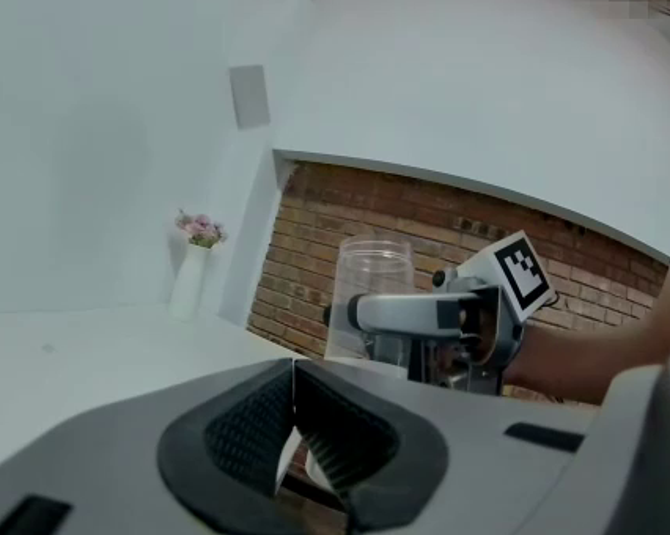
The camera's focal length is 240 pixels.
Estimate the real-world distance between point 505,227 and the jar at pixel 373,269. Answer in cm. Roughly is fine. 87 cm
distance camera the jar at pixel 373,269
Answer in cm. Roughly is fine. 18 cm
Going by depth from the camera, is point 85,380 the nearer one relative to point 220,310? yep
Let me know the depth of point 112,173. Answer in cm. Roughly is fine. 39 cm
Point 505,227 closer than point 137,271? nope
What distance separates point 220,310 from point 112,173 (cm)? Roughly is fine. 56 cm
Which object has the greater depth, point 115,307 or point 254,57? point 254,57
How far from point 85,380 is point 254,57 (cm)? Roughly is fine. 98 cm
